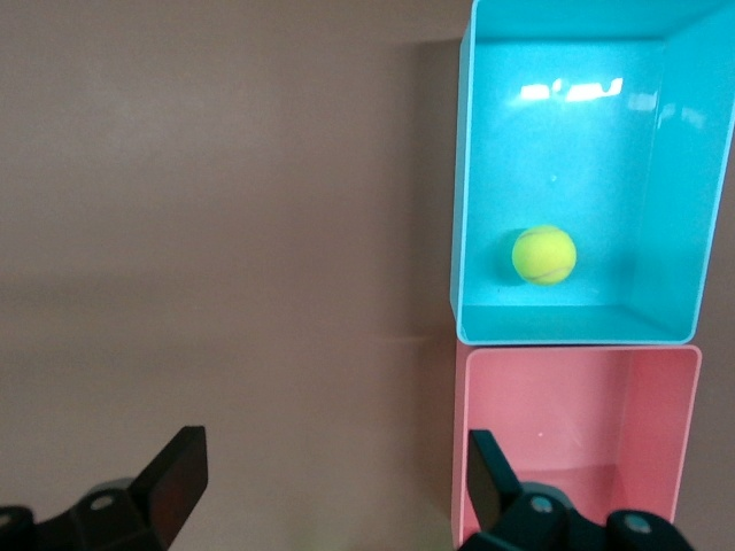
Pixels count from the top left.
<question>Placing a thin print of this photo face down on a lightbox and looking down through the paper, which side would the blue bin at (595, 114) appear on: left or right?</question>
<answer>Left.</answer>
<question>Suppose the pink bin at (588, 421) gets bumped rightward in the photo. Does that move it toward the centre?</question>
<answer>No.</answer>
